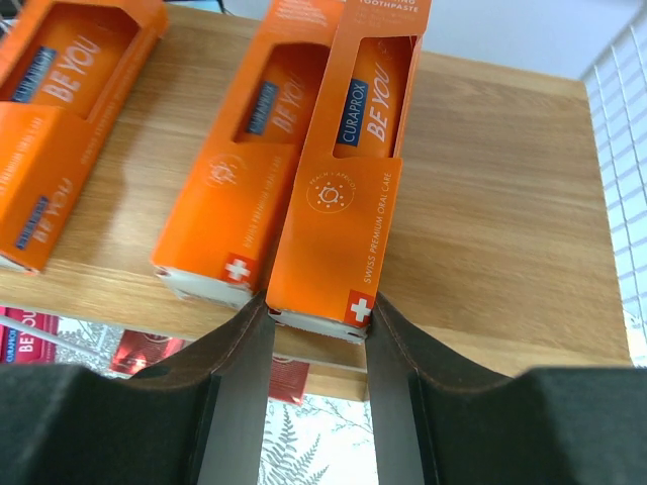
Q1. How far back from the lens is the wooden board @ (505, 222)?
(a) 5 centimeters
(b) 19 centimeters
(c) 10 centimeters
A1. b

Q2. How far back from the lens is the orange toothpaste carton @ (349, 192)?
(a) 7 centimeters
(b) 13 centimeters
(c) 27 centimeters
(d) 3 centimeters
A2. b

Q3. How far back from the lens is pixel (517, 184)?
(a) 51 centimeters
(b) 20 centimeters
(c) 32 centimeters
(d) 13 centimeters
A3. b

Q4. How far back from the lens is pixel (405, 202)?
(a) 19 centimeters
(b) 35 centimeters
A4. a

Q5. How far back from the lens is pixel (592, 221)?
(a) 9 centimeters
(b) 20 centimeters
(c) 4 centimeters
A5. b

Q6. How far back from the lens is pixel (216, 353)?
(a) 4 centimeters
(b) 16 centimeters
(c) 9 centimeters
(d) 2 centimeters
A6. c

